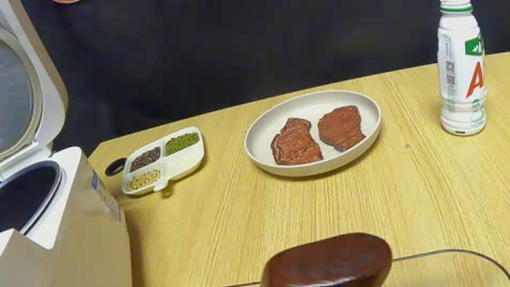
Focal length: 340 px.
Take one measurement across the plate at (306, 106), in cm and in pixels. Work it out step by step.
Real size ≈ 21.0 cm
Edges: (245, 150), (381, 116)
Size in pixels = √((381 - 245)² + (150 - 116)²) = 140 px
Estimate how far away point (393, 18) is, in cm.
64.1
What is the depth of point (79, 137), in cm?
83.3
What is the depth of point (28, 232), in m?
0.218
